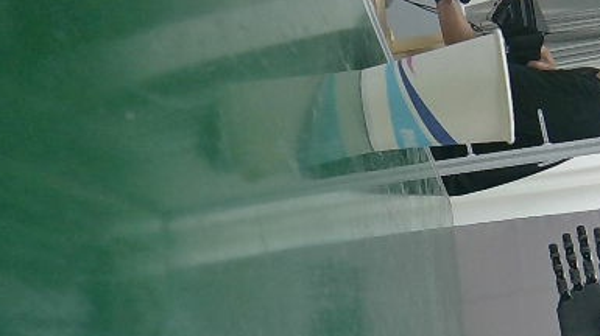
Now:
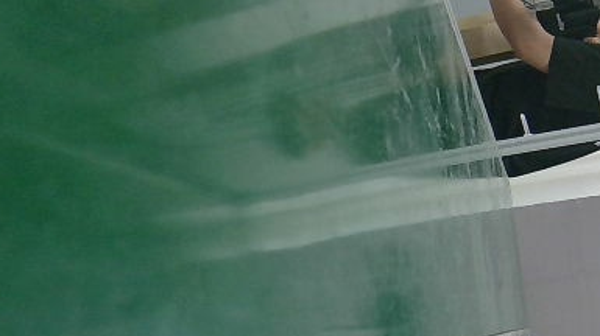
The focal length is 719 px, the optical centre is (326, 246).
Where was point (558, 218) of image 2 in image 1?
[499, 237]
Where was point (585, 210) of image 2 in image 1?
[525, 230]
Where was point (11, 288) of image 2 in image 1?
on the gripper
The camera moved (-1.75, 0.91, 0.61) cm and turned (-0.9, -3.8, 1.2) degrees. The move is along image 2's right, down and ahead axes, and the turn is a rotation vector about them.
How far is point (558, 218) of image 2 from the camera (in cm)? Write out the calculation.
In image 1: (499, 237)
Lens distortion: small
Corrected for the turn = (499, 237) rotated by (0.9, 3.8, -1.2) degrees = (550, 221)
Parallax in x = 550 − 558 = -8 px, too small to triangulate
Depth ≈ 160.1 cm
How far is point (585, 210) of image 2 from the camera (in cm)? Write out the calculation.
In image 1: (525, 230)
Lens distortion: small
Corrected for the turn = (525, 230) rotated by (0.9, 3.8, -1.2) degrees = (577, 213)
Parallax in x = 577 − 585 = -8 px, too small to triangulate
Depth ≈ 158.6 cm
